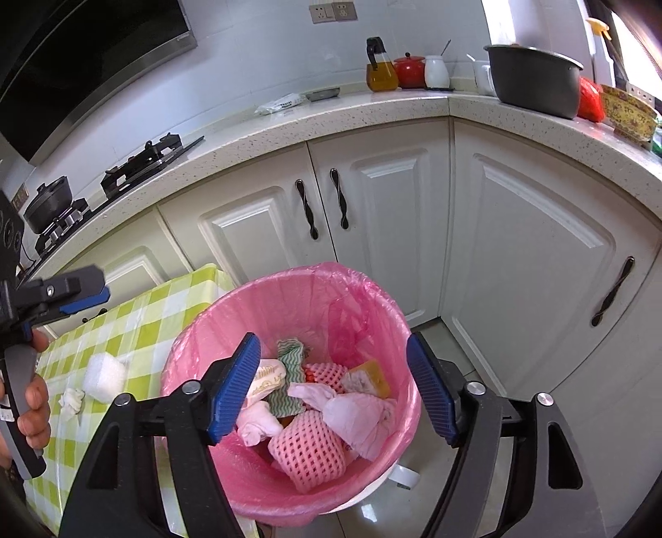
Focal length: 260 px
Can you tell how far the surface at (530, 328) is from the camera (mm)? about 387 mm
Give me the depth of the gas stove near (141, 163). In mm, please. about 467 mm
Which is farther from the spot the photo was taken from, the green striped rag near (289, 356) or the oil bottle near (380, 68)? the oil bottle
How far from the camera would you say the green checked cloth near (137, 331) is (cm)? about 36.0 cm
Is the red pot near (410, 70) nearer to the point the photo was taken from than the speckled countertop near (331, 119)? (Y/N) N
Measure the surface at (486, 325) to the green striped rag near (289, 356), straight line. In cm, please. about 50.8 cm
